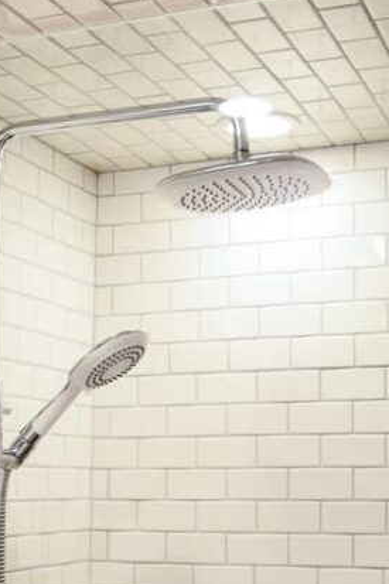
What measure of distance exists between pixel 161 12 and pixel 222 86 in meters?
0.41

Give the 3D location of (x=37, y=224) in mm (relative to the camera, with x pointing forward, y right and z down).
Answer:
(1829, -257, -110)

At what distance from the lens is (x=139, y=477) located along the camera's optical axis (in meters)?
1.74

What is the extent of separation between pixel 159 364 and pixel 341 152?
0.42 metres

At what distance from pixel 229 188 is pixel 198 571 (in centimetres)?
59

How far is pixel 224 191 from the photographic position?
1.67 metres

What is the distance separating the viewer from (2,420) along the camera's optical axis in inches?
69.3

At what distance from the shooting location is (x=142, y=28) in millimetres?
1652

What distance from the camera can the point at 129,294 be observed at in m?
1.73

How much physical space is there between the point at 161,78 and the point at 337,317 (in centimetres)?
44

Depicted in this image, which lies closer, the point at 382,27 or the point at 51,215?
the point at 382,27

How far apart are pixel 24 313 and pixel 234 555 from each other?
51cm

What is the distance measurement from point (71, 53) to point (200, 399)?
1.82 feet

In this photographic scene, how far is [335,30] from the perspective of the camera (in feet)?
5.03

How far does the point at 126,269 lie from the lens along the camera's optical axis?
1736mm

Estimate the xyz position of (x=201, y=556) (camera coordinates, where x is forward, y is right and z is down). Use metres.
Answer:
(1.73, 0.01, 0.42)

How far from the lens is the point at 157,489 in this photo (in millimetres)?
1743

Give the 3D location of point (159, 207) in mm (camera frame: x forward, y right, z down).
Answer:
(1710, -54, -127)

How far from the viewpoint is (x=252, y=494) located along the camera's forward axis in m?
1.72
